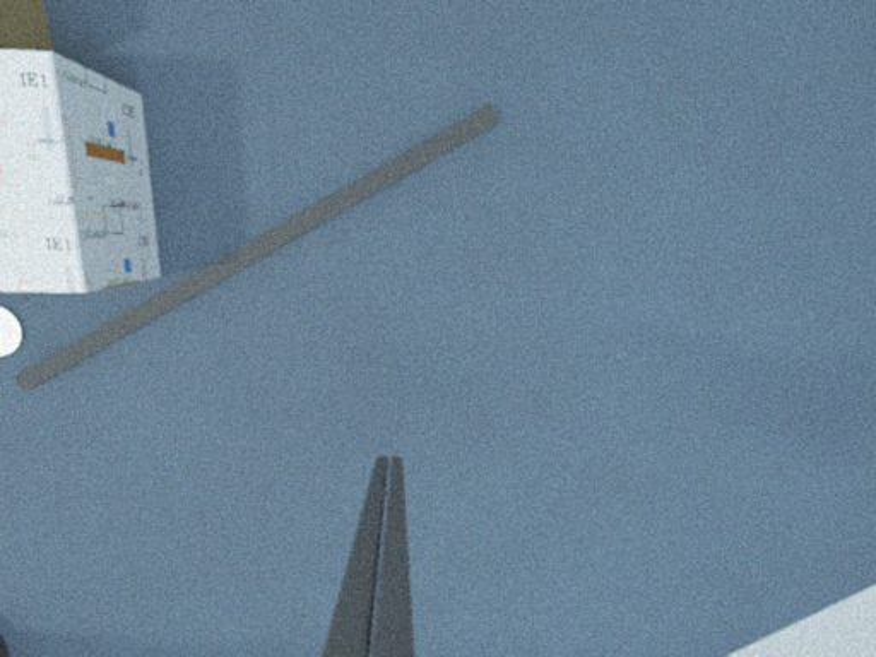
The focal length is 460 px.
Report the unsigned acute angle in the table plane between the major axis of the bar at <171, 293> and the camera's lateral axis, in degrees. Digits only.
29
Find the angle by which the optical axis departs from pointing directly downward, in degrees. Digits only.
13
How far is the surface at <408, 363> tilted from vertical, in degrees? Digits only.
90
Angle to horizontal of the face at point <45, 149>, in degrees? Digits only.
0
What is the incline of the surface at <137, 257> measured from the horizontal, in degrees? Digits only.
90
